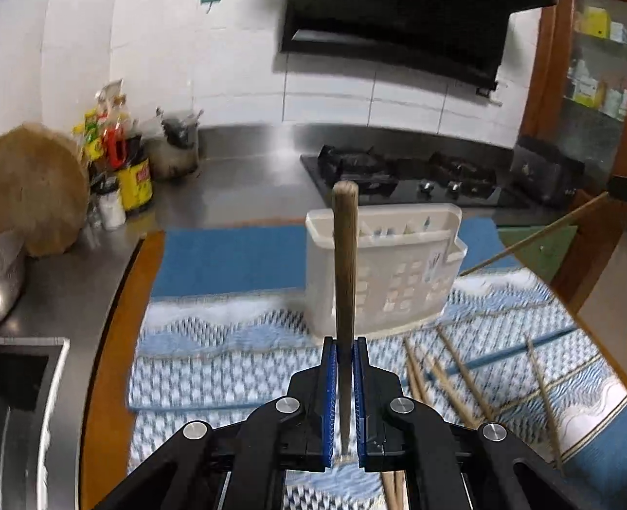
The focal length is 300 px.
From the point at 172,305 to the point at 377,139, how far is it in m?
0.98

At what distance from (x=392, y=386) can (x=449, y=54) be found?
1227mm

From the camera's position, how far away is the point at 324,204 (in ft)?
2.38

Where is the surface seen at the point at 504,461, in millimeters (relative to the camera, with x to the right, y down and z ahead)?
(43, 48, 46)

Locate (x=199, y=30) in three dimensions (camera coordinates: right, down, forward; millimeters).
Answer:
(-407, -751, 748)

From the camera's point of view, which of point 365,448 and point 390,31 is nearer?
point 365,448

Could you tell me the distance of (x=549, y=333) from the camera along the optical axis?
13.71 inches

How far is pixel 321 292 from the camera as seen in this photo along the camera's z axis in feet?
1.01

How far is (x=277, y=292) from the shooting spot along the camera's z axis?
422 millimetres

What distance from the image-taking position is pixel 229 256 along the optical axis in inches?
18.74

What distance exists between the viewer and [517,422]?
24.5 centimetres

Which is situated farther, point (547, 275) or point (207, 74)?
point (547, 275)

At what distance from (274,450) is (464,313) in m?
0.41

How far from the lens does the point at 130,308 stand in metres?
0.39

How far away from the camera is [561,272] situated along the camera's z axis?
102.7cm

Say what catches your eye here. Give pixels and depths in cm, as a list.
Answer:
- brown wooden chopstick (344, 267): 9.1 cm
- blue-and-white patterned woven mat (226, 355): 32.5 cm
- white perforated plastic utensil caddy (392, 272): 30.4 cm
- loose wooden chopsticks (468, 376): 30.1 cm

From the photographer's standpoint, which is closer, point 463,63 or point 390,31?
point 390,31

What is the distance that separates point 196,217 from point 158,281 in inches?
10.16
